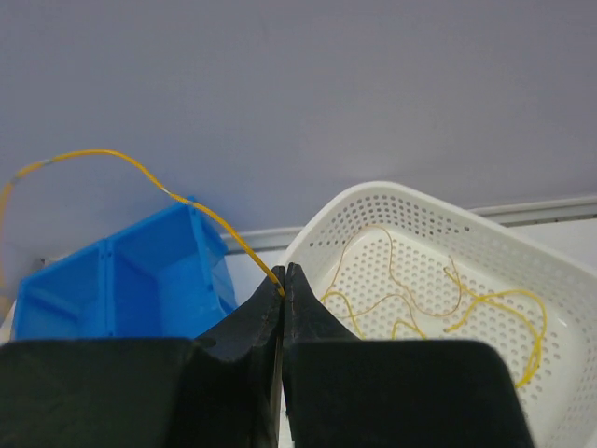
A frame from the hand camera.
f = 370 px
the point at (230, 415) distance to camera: 2 in
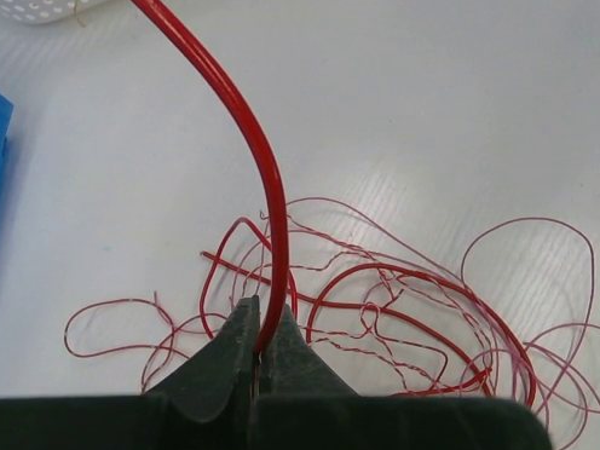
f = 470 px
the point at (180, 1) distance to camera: 15 in
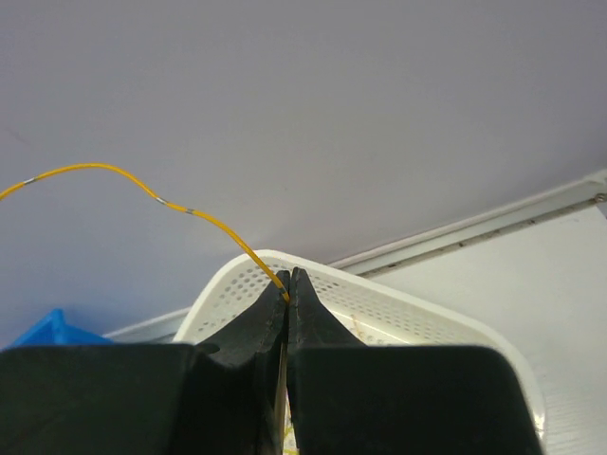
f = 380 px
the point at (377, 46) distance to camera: 11 in
